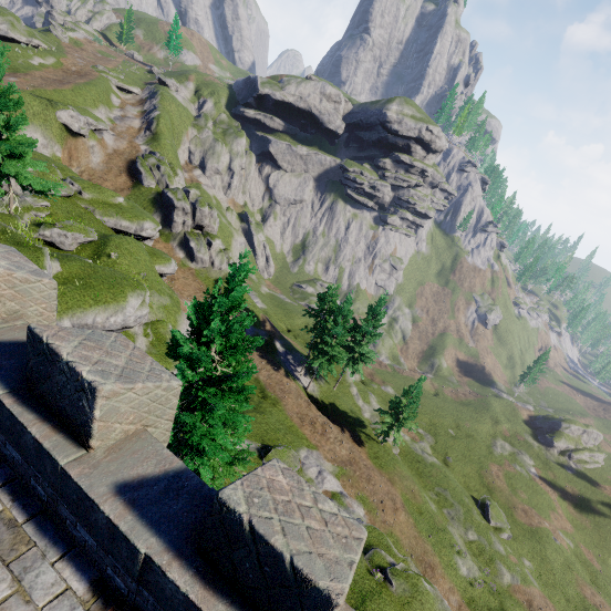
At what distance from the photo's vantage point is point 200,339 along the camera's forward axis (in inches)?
565

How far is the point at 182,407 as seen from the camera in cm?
1447

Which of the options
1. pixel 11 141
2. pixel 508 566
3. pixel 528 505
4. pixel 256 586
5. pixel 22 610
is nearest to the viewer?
pixel 256 586

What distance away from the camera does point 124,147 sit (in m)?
55.7

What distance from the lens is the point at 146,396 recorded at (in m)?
4.31

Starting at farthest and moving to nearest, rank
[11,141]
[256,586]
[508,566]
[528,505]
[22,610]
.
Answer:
[528,505] → [508,566] → [11,141] → [22,610] → [256,586]

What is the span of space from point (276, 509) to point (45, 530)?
2.95m

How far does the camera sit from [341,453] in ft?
116

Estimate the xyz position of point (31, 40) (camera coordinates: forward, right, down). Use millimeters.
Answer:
(63332, -46302, -44620)

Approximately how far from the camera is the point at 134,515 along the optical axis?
3564 millimetres

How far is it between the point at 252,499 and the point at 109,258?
29721 mm

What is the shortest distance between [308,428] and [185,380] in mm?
24318

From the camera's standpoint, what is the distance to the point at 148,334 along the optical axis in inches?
1008

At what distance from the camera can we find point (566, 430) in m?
65.6

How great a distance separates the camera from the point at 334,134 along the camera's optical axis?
7985cm

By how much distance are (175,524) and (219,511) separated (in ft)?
2.89

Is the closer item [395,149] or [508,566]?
[508,566]

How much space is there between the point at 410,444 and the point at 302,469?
79.7 ft

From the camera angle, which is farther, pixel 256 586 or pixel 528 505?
pixel 528 505

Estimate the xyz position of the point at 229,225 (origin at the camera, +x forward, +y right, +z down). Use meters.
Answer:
(67.29, -14.09, -14.76)

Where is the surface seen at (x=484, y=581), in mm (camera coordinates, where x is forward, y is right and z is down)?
(30411, 16160, 25001)

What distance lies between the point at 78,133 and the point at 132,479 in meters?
58.2

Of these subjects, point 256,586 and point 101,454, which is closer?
point 256,586
